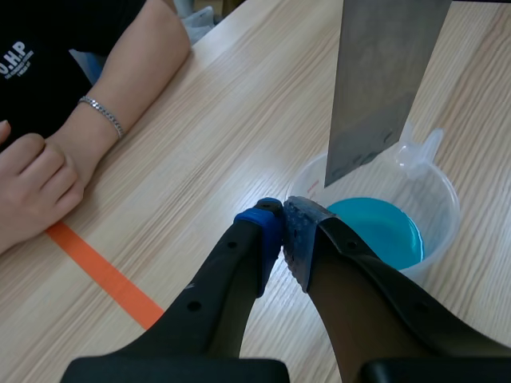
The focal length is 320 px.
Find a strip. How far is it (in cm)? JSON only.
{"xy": [142, 309], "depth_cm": 26.5}
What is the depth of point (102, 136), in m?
0.378
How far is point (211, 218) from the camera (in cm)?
30.4
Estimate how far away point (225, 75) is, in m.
0.442
